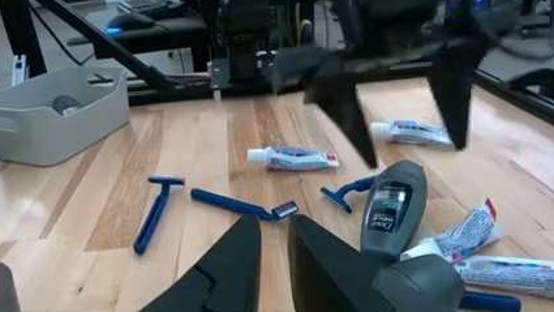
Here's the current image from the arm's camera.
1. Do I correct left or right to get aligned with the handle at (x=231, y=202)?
Left
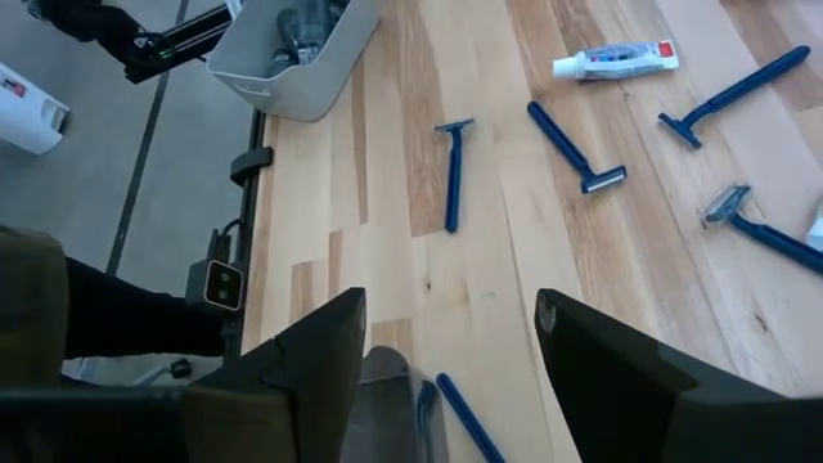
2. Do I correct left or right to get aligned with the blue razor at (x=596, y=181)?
Right
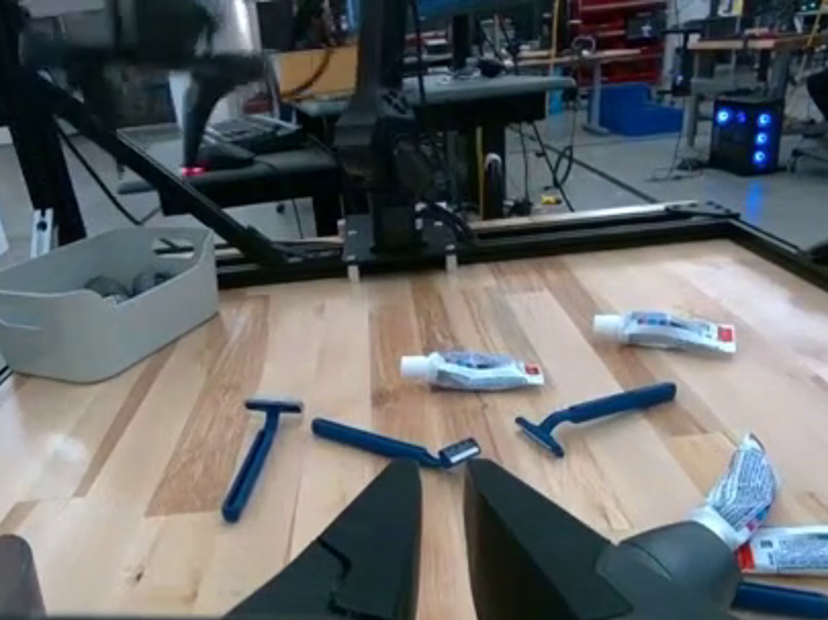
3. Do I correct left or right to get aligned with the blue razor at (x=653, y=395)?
Right
